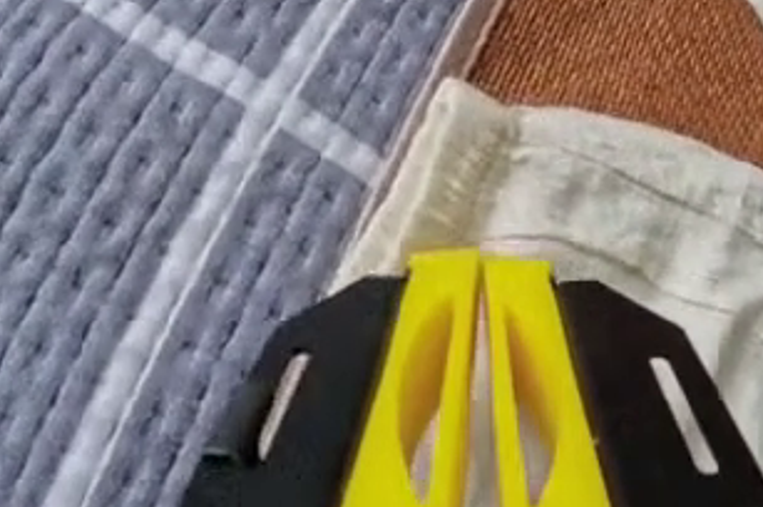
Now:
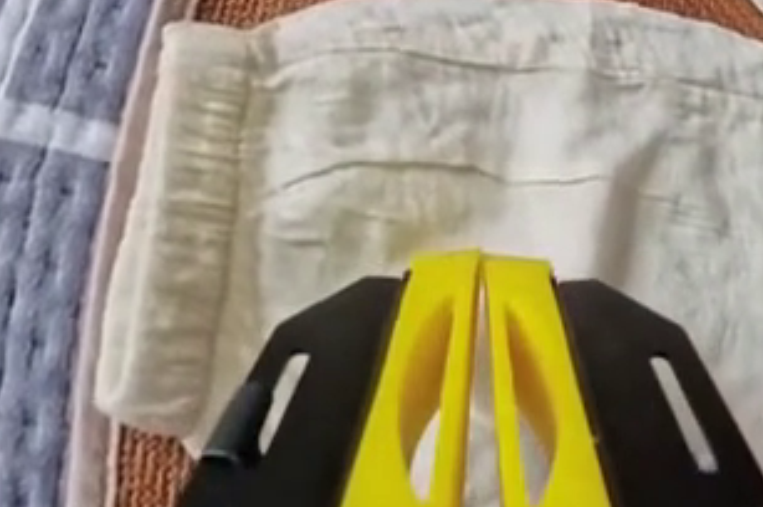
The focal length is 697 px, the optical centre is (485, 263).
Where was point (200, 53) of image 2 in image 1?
[471, 110]
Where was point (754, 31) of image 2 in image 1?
out of view
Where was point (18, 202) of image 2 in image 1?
[288, 190]
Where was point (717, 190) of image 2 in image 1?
out of view
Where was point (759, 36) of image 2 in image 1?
out of view
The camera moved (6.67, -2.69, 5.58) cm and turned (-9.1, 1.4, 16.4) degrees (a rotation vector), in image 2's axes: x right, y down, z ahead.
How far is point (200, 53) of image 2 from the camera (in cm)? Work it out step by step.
Same point in image 1: (471, 110)
Lens distortion: too large to triangulate
Estimated depth ≈ 23.7 cm
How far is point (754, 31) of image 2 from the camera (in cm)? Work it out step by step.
Same point in image 1: out of view, so can't triangulate
Estimated depth ≈ 38.8 cm
